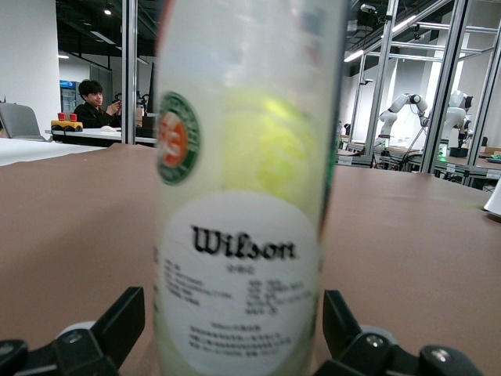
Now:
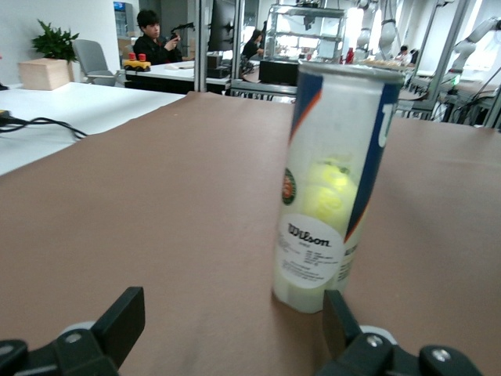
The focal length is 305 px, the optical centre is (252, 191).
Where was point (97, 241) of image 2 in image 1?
out of view
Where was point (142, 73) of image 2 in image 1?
[71, 133]
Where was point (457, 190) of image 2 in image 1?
[414, 221]
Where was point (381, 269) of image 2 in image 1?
hidden
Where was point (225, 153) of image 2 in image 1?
[129, 191]
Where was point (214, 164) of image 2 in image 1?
[105, 201]
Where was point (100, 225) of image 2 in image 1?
out of view
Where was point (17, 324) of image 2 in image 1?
out of view
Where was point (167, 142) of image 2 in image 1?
[53, 182]
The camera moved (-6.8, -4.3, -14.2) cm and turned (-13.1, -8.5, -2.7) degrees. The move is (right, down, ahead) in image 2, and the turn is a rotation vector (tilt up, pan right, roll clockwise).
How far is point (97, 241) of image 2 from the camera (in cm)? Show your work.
Match in image 1: out of view, so can't triangulate
Estimated depth: about 34.8 cm
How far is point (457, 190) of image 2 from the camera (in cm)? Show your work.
Match in image 1: (414, 221)
Lens distortion: small
Corrected for the turn = (414, 221) rotated by (13.1, 8.5, 2.7) degrees = (478, 160)
Disparity in y = 160 - 190 = -30 px
Pixels from centre = 160 - 191 = -31 px
Depth = (focal length * move down - pixels from centre * move ahead) / disparity = (305 * (-4.3) - (-31) * (-14.2)) / (-30) = (-1311.5 - 440.2) / (-30) = -1751.7 / (-30) = 58.4 cm
